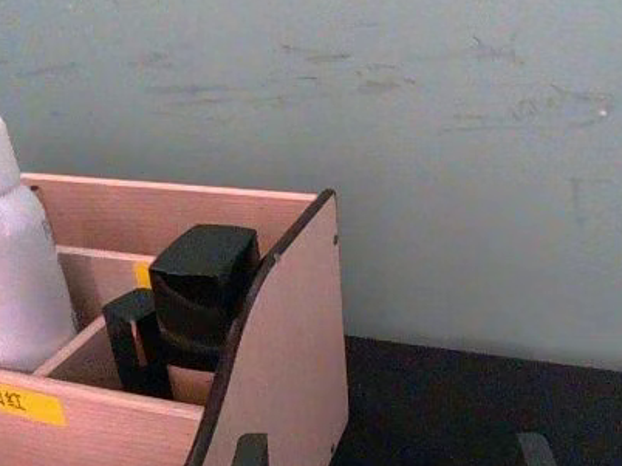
The camera's distance to the surface at (565, 428) comes out to 12.4 inches.
The camera's distance to the surface at (319, 338) comes out to 10.9 inches.
The camera's distance to the surface at (525, 22) comes out to 12.0 inches.
